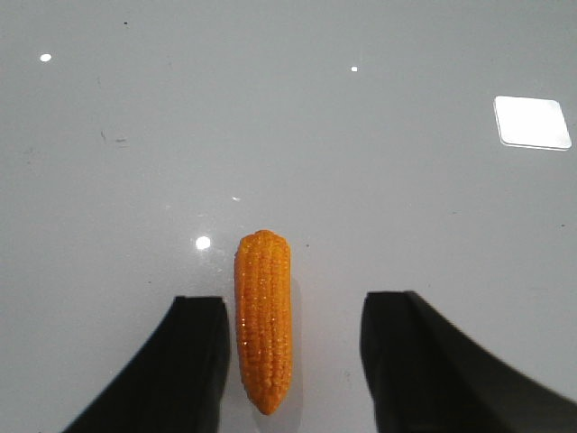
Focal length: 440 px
the corn length: 5.3 inches
the corn width estimate: 1.6 inches
the corn z-depth: 13.7 inches
